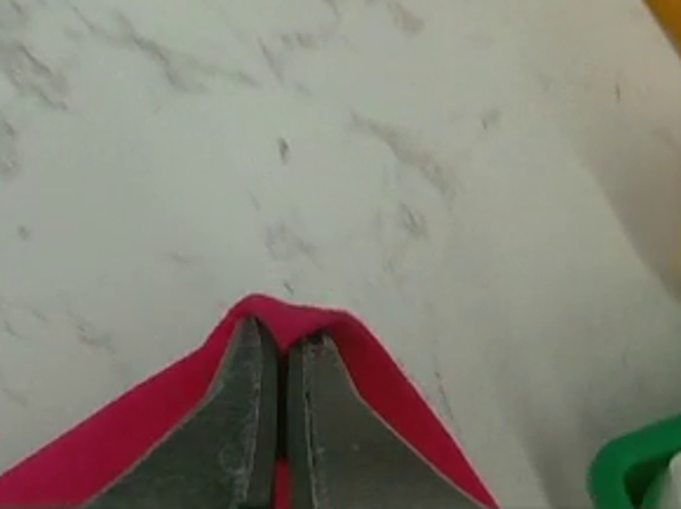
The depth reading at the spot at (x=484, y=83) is 50.1 centimeters.
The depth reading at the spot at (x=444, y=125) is 49.1 centimeters.
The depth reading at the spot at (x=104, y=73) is 50.4 centimeters.
